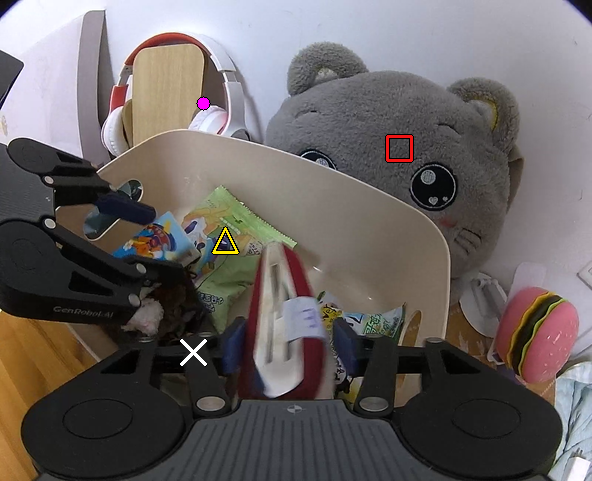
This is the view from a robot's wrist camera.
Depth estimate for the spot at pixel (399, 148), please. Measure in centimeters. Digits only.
19.0
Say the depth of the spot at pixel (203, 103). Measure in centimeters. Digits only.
26.3
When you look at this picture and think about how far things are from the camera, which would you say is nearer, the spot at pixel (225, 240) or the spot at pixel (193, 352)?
spot at pixel (193, 352)
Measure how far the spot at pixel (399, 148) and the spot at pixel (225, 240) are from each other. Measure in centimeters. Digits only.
15.3
